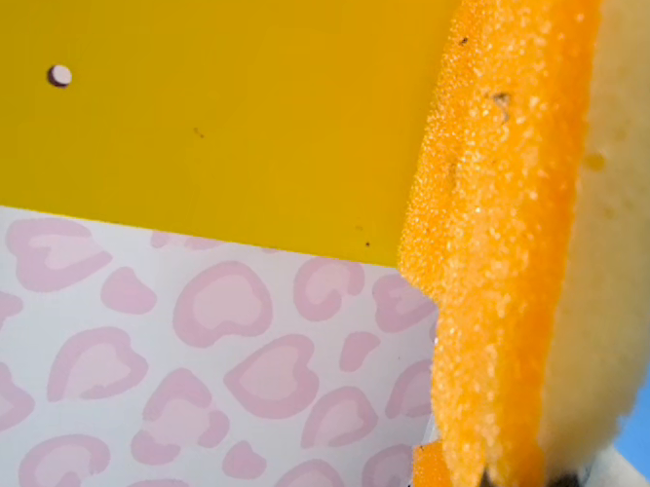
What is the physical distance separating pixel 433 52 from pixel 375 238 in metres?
0.065

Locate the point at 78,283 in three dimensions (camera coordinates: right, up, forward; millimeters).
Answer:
(-166, -21, 561)

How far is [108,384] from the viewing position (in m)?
0.594

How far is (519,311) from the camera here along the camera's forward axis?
0.265 ft

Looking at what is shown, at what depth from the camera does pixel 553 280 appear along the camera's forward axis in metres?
0.078

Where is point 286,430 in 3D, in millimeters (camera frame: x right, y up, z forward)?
(-22, -146, 637)

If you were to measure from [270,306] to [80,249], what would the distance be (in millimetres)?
141

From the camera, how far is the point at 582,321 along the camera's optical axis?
0.257 feet

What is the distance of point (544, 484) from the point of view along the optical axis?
0.275 ft

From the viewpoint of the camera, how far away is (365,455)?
0.661 m

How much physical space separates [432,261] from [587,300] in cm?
12.4

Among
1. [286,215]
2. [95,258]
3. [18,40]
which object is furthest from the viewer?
[95,258]

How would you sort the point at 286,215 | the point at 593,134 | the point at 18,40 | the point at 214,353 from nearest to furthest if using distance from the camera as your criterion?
the point at 593,134 < the point at 18,40 < the point at 286,215 < the point at 214,353

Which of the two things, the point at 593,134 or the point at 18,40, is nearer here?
the point at 593,134

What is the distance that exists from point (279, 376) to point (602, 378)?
548 mm

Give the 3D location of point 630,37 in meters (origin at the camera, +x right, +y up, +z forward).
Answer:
(0.037, 0.024, 0.073)

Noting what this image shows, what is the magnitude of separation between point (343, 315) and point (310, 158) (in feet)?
1.275

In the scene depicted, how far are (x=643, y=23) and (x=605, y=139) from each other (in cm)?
1.5

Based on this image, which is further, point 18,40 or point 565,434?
point 18,40

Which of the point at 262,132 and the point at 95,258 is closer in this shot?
the point at 262,132

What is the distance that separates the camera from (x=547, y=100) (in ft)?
0.253

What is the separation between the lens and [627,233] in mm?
76

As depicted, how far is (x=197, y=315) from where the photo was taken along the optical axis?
58.5 cm
